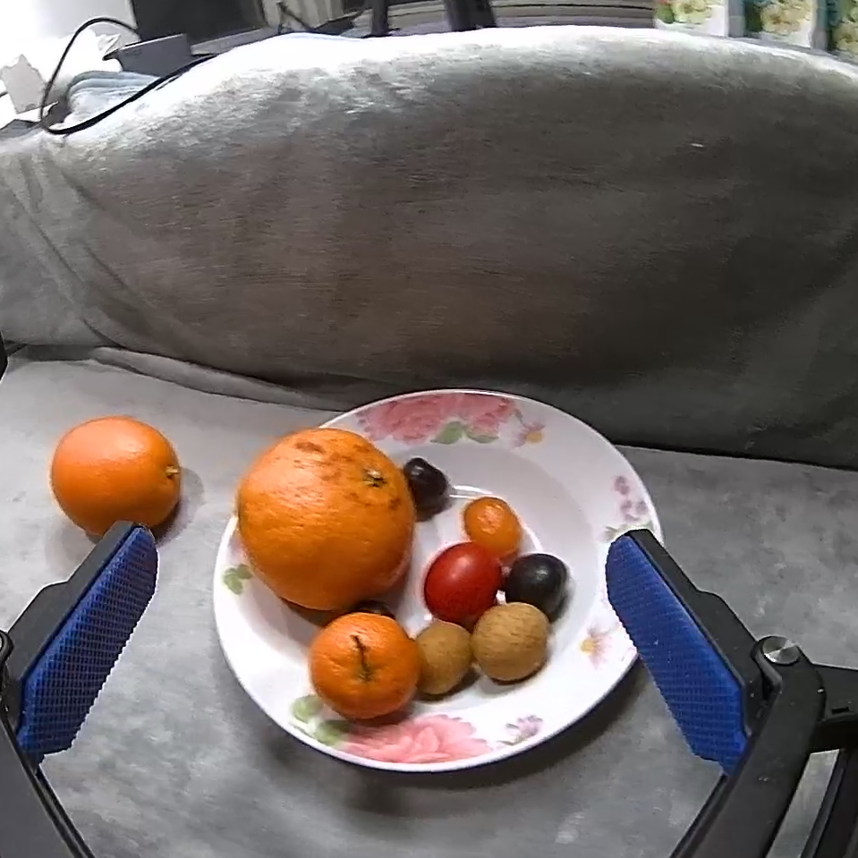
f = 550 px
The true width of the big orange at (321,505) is 7 cm.
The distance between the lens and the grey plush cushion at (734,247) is 18 cm.
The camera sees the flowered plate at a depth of 23 cm.
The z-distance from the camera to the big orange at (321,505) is 19 cm.
